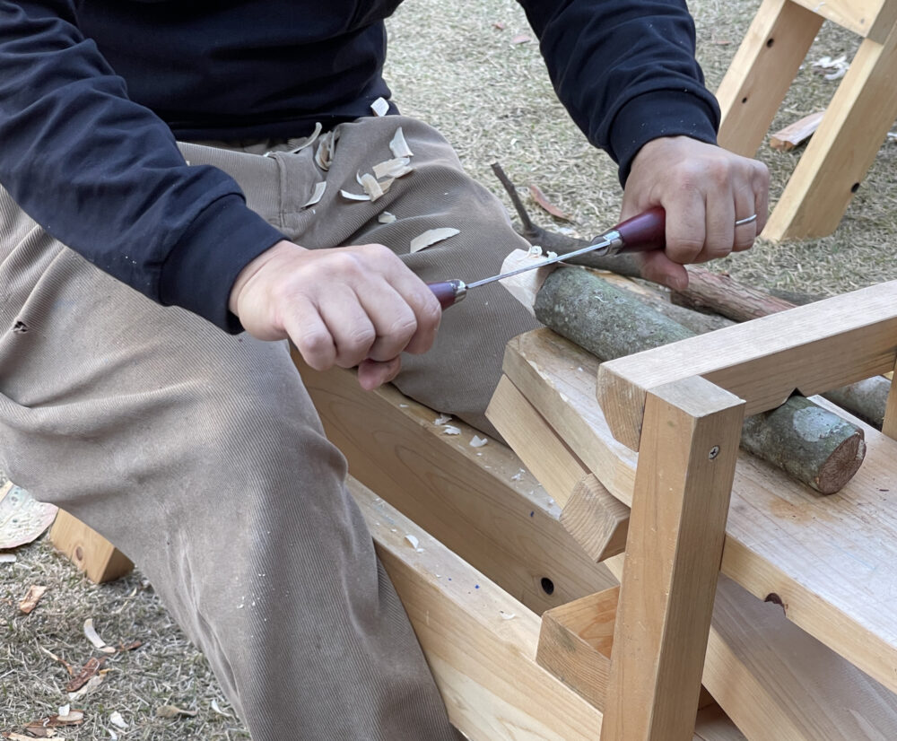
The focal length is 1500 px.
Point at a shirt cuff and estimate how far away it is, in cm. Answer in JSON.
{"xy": [214, 260], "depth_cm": 89.3}
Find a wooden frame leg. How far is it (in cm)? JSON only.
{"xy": [671, 560], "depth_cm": 77.2}
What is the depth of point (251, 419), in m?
0.973
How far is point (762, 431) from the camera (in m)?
0.820
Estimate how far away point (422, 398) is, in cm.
117.8
